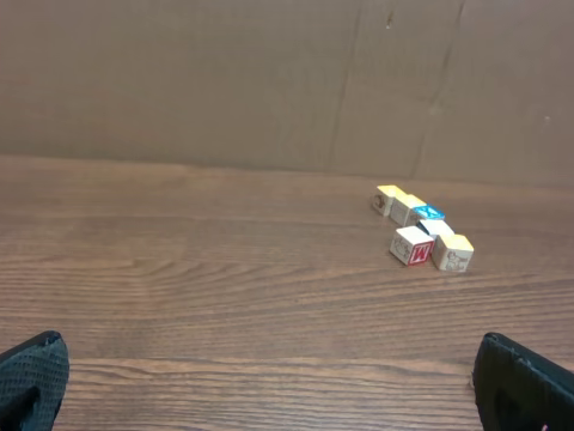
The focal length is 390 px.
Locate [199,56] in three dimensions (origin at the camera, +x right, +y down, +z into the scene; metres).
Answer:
(-0.124, -0.223, 0.539)

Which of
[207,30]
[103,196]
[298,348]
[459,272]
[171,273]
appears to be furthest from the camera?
[207,30]

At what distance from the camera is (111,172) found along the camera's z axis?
55.1 centimetres

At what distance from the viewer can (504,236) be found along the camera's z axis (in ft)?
1.705

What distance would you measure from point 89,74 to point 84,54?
2.7 cm

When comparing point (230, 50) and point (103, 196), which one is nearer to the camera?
point (103, 196)

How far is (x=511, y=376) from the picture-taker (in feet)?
0.255

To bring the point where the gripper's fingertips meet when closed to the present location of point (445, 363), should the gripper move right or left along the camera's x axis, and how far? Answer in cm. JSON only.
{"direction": "right", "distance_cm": 13.4}

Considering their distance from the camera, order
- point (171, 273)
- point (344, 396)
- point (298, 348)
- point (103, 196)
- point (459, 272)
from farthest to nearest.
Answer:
point (103, 196), point (459, 272), point (171, 273), point (298, 348), point (344, 396)

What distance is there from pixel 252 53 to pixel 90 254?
13.67 inches

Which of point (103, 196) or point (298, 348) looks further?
point (103, 196)

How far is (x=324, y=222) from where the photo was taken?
49.6cm

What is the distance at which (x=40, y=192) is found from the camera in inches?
18.85

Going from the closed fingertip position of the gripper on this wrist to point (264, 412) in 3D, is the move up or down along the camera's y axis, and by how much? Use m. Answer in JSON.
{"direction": "down", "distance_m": 0.100}

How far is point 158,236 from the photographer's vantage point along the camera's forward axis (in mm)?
425

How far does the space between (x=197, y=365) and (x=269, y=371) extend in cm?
5.4

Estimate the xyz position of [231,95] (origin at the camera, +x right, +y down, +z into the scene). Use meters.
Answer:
(-0.083, -0.177, 0.570)

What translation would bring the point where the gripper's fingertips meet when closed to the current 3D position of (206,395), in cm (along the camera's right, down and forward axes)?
(-5.0, 9.1, 17.2)

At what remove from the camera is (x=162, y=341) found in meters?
0.301

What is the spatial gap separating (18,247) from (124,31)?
0.317 meters

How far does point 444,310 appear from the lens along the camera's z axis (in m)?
0.376

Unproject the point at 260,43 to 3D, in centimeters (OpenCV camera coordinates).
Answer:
(-3.8, -23.9, 53.9)

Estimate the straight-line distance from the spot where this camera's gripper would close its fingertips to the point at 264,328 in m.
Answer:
0.242

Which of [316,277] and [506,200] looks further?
[506,200]

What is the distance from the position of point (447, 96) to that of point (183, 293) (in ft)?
1.623

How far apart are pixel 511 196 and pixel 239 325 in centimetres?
52.3

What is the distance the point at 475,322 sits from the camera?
1.201 ft
